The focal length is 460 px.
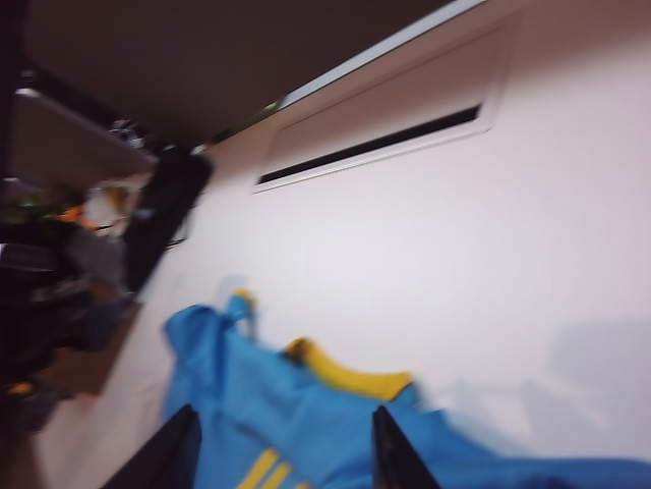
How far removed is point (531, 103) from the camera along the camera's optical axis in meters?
0.32

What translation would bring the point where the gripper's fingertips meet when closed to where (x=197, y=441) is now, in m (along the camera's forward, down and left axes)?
(0.002, 0.004, 0.019)

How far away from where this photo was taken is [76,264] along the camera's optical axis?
840 millimetres

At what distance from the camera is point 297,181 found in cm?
56.1

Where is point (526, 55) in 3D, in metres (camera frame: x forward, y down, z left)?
(0.349, -0.141, -0.146)

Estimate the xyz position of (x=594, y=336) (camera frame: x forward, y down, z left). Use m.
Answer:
(0.221, 0.044, -0.125)

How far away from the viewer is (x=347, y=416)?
10.58 inches

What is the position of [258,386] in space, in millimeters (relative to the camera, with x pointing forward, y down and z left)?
(366, 113, 57)

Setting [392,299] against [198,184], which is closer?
[392,299]

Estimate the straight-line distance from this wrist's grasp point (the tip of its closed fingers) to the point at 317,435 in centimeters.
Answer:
19.9

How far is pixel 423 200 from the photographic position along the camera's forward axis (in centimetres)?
36.3

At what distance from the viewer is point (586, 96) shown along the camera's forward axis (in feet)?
0.95

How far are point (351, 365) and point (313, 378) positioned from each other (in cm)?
2.9

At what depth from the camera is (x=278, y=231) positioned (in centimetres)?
54.1

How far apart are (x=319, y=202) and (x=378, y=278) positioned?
15.8 centimetres

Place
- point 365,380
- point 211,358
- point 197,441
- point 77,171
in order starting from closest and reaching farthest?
1. point 197,441
2. point 365,380
3. point 211,358
4. point 77,171

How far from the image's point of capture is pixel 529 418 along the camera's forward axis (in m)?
0.23

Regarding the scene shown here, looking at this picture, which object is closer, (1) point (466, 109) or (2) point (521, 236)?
(2) point (521, 236)

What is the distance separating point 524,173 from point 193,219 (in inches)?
25.44

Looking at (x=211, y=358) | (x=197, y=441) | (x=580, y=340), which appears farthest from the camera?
(x=211, y=358)

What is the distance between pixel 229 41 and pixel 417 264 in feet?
1.26

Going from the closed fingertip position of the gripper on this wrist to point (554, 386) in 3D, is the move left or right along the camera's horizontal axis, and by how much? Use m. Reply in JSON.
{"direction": "right", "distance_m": 0.117}

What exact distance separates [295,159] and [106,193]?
37.59 inches

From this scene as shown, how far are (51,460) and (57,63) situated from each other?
0.69 meters

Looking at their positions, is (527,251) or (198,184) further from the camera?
(198,184)

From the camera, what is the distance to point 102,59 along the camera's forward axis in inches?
26.63

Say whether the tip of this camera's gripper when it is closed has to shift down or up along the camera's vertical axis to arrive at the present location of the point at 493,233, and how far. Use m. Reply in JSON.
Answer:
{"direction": "up", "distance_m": 0.043}
